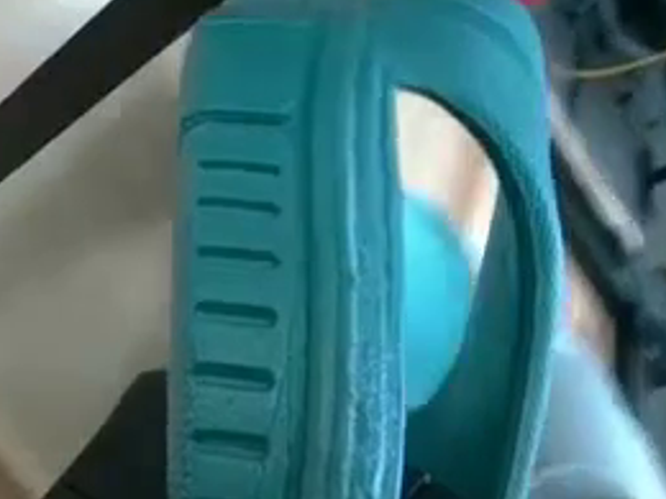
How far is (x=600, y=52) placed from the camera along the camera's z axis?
470.1 centimetres

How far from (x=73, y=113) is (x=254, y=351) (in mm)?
78

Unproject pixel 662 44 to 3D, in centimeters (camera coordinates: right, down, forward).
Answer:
(157.2, -100.6, 453.6)

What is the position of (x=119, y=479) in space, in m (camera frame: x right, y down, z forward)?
(-0.019, 0.020, 0.071)

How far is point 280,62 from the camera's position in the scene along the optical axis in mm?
80

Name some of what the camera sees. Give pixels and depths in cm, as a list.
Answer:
- sole (270,413): 6.9 cm

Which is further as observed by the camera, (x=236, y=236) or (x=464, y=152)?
(x=464, y=152)

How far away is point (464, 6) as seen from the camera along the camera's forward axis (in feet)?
0.333

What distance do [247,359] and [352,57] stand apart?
31 mm

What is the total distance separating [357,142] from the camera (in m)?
0.077

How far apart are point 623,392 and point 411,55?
24.58 inches

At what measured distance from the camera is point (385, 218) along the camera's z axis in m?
0.077

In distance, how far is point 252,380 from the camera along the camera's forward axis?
7.0 cm

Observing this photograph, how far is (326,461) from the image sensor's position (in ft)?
0.222

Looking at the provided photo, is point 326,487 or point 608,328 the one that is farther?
point 608,328

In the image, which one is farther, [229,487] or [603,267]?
[603,267]

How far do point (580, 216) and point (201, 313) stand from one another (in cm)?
67.5

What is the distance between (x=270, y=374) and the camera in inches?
2.76
